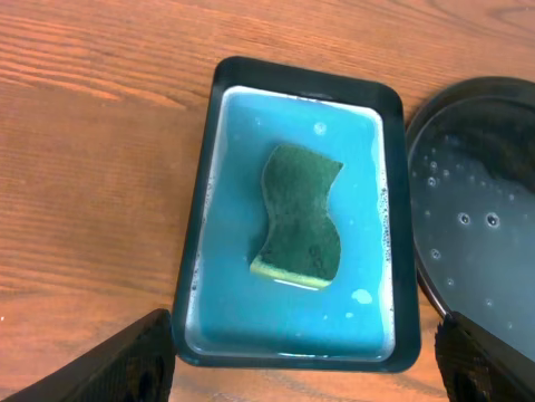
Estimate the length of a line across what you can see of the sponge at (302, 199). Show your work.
Actual size ~ 11.8 cm
Opposite edges: (293, 282), (309, 149)
Size in pixels = sqrt((309 - 293)**2 + (282 - 149)**2) = 134 px
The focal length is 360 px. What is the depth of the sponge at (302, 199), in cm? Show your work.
Depth = focal length * actual size / size in pixels = 360 * 11.8 / 134 = 31.7 cm
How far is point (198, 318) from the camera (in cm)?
27.9
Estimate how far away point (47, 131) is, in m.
0.314
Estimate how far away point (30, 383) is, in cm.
24.6
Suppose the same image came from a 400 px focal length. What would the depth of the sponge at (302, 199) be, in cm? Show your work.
Depth = focal length * actual size / size in pixels = 400 * 11.8 / 134 = 35.2 cm
